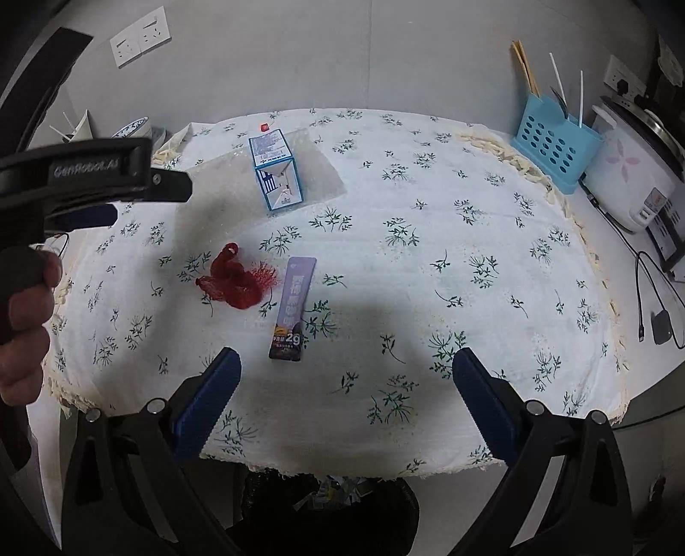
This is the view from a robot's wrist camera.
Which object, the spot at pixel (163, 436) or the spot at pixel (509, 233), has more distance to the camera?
The spot at pixel (509, 233) is more distant.
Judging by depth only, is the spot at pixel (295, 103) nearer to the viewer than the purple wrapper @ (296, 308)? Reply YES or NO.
NO
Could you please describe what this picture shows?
The picture shows a gripper facing a table covered with a patterned cloth, on which several small items rest, while a utensil holder and a white appliance stand to the right.
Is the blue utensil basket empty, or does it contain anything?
It is not empty, as it holds several sticks and utensils.
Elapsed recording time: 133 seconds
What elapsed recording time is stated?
The stated elapsed recording time is 133 seconds.
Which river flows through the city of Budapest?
The Danube
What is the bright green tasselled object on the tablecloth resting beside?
The tasselled object is red rather than green, and it rests beside a slim purple packet.
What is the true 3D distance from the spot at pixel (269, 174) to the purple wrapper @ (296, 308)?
13.9 cm
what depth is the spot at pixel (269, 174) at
Somewhere near 24.7 cm.
